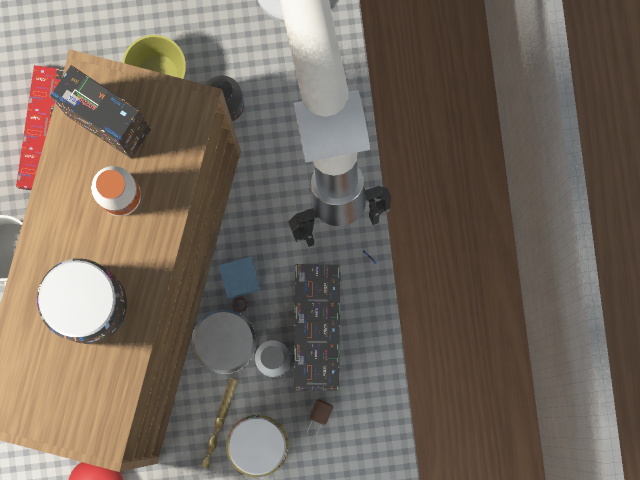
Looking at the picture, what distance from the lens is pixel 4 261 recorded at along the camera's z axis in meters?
3.69

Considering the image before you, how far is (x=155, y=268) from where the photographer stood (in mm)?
3012

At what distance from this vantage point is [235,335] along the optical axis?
3655mm

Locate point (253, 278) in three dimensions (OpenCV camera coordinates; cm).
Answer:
(-8.8, 5.1, 365.1)

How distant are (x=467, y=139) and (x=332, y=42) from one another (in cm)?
134.5

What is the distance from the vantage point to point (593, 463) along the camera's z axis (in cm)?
371.5

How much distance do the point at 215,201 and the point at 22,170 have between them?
11.89 inches

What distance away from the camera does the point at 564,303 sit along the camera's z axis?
151.66 inches

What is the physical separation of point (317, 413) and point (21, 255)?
29.52 inches

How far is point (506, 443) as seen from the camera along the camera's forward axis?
459.3 cm

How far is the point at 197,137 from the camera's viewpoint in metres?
3.02

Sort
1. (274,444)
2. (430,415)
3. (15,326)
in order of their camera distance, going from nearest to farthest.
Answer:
(15,326), (274,444), (430,415)

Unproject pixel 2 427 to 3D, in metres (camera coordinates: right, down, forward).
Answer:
(-0.344, 0.203, 3.000)

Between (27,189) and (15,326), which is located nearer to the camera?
(15,326)

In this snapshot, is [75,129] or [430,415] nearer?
[75,129]

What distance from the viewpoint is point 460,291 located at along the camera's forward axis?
461.0 centimetres

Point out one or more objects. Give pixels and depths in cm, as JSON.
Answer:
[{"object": "box", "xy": [317, 327], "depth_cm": 346.8}, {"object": "plug", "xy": [320, 413], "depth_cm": 365.6}]

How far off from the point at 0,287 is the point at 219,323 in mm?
300
